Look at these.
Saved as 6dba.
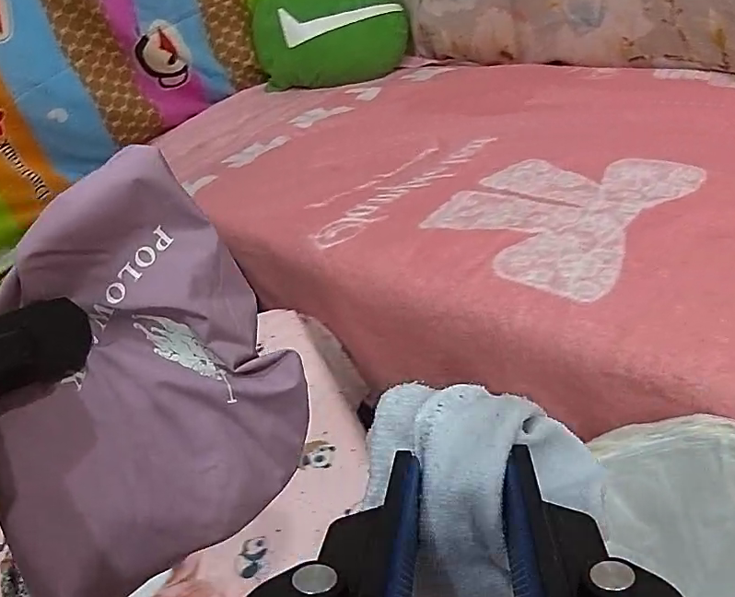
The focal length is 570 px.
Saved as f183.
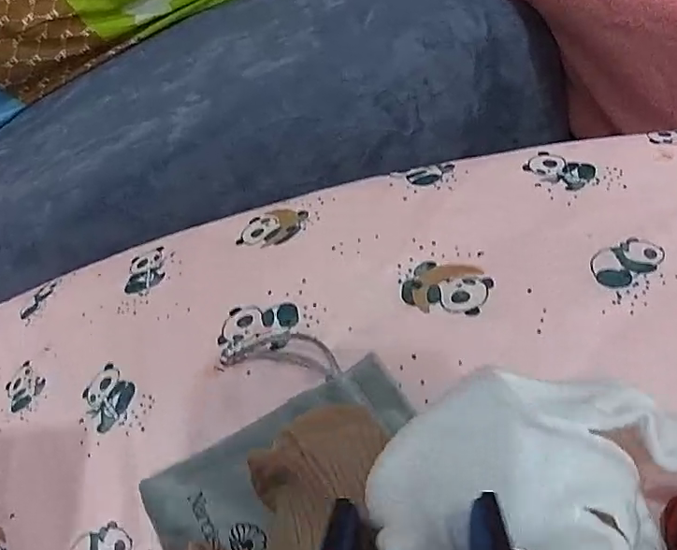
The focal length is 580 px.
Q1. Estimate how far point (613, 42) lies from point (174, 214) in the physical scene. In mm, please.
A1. 357mm

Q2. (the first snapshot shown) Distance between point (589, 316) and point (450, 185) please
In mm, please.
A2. 274mm

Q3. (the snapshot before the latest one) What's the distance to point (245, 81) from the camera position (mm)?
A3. 1220mm

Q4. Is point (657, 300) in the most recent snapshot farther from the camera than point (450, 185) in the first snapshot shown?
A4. No

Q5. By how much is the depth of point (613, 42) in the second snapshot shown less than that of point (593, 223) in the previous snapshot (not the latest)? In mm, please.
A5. 98mm

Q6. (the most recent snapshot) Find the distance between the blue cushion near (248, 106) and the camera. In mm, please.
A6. 456mm

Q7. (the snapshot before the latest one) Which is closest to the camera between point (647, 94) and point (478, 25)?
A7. Point (647, 94)

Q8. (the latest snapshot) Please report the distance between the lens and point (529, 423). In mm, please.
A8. 111mm

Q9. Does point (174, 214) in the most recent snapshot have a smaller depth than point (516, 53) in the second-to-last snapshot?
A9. Yes

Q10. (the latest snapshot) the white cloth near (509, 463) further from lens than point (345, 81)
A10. No

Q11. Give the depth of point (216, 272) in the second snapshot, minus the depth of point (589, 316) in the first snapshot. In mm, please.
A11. -123mm

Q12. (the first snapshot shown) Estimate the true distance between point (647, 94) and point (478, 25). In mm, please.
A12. 441mm

